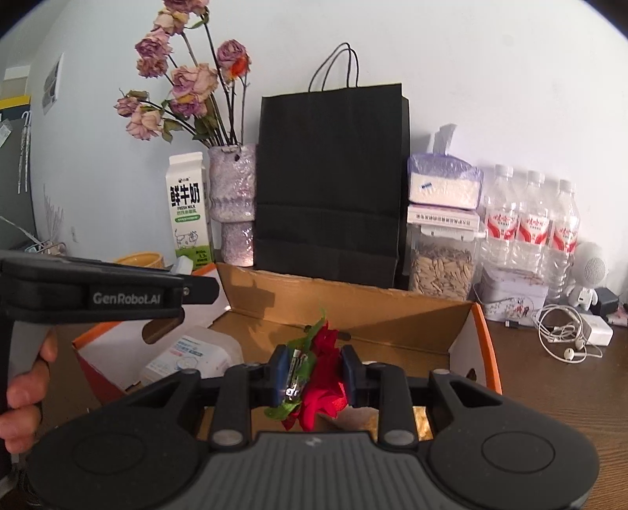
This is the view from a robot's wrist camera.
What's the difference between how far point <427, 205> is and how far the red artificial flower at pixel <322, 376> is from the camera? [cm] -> 23.2cm.
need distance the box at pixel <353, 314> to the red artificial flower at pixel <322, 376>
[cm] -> 20.5cm.
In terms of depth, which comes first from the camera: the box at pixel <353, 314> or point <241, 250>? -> The box at pixel <353, 314>.
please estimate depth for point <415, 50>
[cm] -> 37.4cm.
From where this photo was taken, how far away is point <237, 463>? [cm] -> 4.7cm.
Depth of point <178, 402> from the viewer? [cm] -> 6.7cm.
